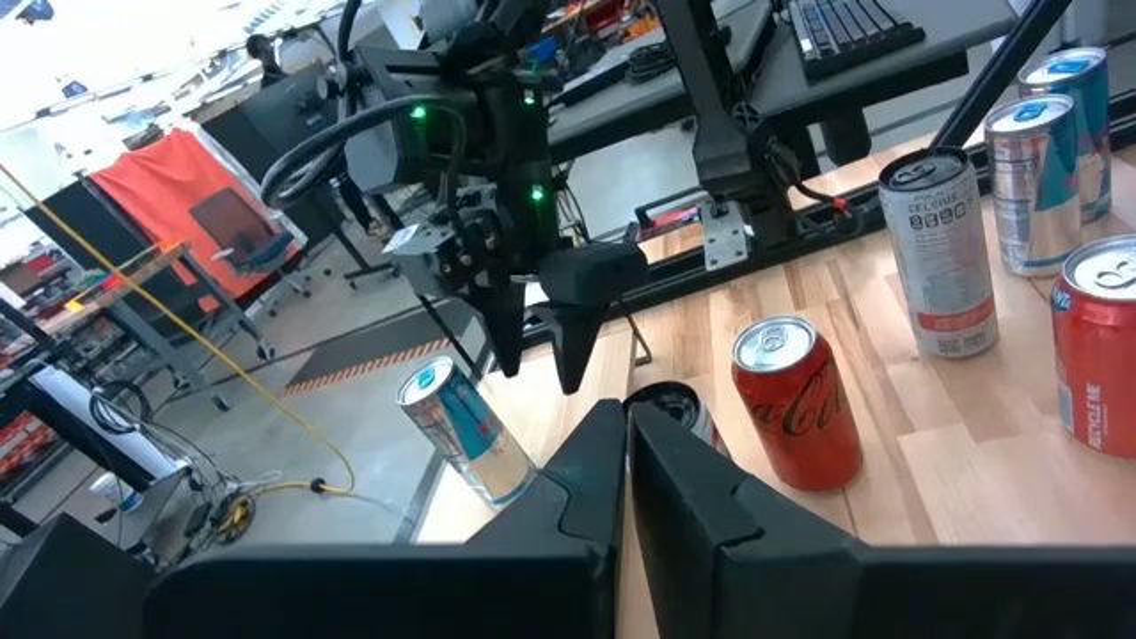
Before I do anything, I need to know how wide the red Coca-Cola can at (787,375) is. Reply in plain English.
Around 5.9cm, I'd say.

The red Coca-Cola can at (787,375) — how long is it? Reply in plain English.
I make the red Coca-Cola can at (787,375) about 12.8cm.

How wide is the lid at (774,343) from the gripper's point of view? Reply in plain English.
My estimate is 5.0cm.

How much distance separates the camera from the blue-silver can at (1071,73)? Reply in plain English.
Depth: 43.8cm.

